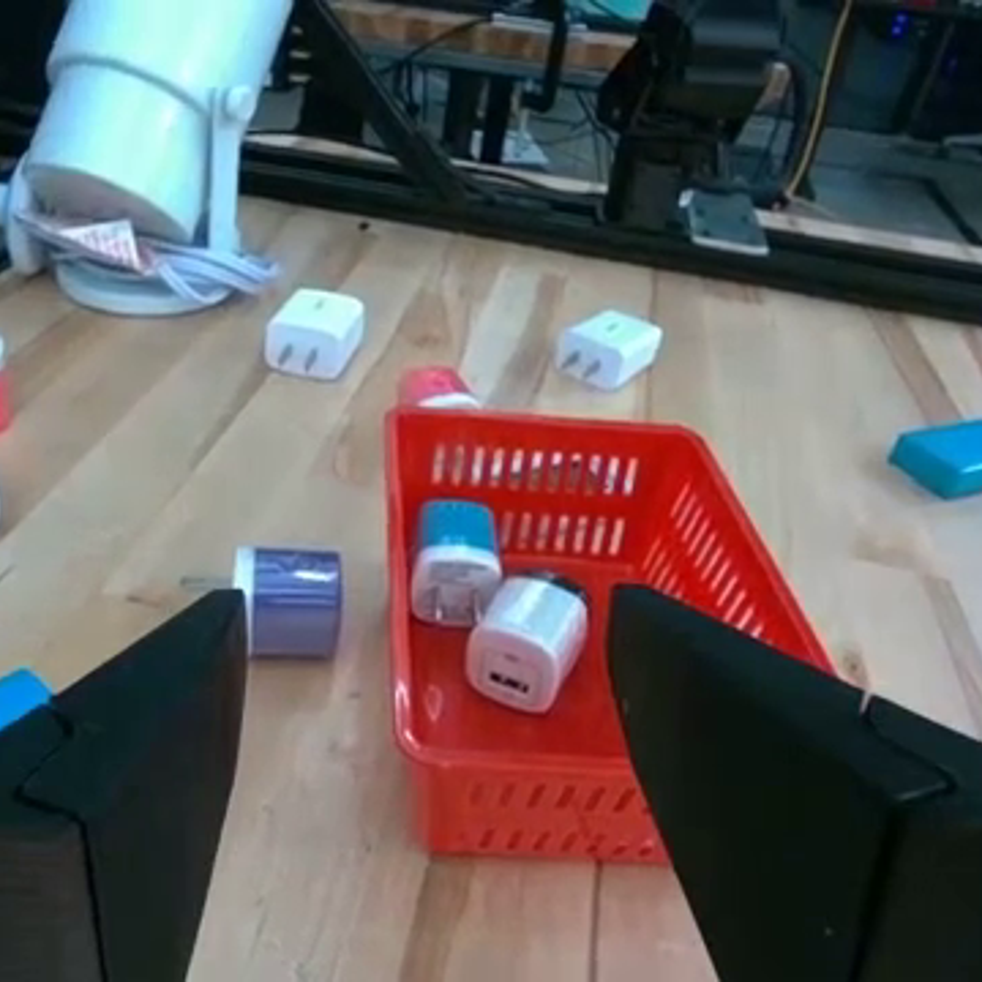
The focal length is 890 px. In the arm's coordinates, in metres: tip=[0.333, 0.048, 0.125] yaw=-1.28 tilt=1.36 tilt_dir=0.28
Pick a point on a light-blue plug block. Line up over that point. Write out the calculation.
Light-blue plug block: at (964, 459)
Where the gripper would land: below the picture
Error right in the picture ≈ 0.270 m
Error up in the picture ≈ 0.263 m
Picture right, in the arm's axes = (cos(yaw), sin(yaw)) = (cos(-1.28), sin(-1.28)) = (0.287, -0.958)
Picture up, in the arm's axes = (-sin(yaw), cos(yaw)) = (0.958, 0.287)
Move = error right * picture right + error up * picture up = 0.270 * (0.287, -0.958) + 0.263 * (0.958, 0.287) = (0.329, -0.183) m
New position = tip + move = (0.333, 0.048) + (0.329, -0.183) = (0.662, -0.135) m
Distance to move = sqrt(0.329^2 + (-0.183)^2) = 0.376 m
Lined up before moving (within 0.02 m)? 0.376 >= 0.02, so no
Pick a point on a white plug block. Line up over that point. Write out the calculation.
White plug block: at (317, 325)
Where the gripper would land: below the picture
Error right in the picture ≈ -0.028 m
Error up in the picture ≈ 0.327 m
Picture right, in the arm's axes = (cos(yaw), sin(yaw)) = (cos(-1.28), sin(-1.28)) = (0.287, -0.958)
Picture up, in the arm's axes = (-sin(yaw), cos(yaw)) = (0.958, 0.287)
Move = error right * picture right + error up * picture up = -0.028 * (0.287, -0.958) + 0.327 * (0.958, 0.287) = (0.305, 0.121) m
New position = tip + move = (0.333, 0.048) + (0.305, 0.121) = (0.638, 0.169) m
Distance to move = sqrt(0.305^2 + 0.121^2) = 0.328 m
Lined up before moving (within 0.02 m)? 0.328 >= 0.02, so no
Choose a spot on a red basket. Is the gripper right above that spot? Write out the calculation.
Red basket: at (606, 495)
Where the gripper would land: below the picture
Error right in the picture ≈ 0.084 m
Error up in the picture ≈ 0.192 m
Picture right, in the arm's axes = (cos(yaw), sin(yaw)) = (cos(-1.28), sin(-1.28)) = (0.287, -0.958)
Picture up, in the arm's axes = (-sin(yaw), cos(yaw)) = (0.958, 0.287)
Move = error right * picture right + error up * picture up = 0.084 * (0.287, -0.958) + 0.192 * (0.958, 0.287) = (0.208, -0.025) m
New position = tip + move = (0.333, 0.048) + (0.208, -0.025) = (0.541, 0.023) m
Distance to move = sqrt(0.208^2 + (-0.025)^2) = 0.209 m
Lined up (within 0.02 m)? 0.209 >= 0.02, so no
